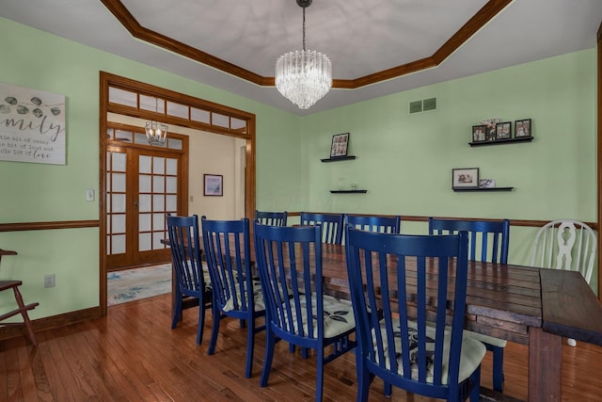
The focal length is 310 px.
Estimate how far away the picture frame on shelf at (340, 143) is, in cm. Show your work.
Endpoints: (341, 133), (338, 157)
Actual size ≈ 36.9 cm
Size in pixels = √((341 - 338)² + (157 - 133)²) = 24 px
Distance = focal length · actual size / size in pixels = 310 · 36.9 / 24 = 476.6 cm
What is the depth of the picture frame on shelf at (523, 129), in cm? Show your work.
Endpoints: (522, 119), (522, 138)
Actual size ≈ 19.4 cm
Size in pixels = 138 - 119 = 19 px
Distance = focal length · actual size / size in pixels = 310 · 19.4 / 19 = 316.5 cm
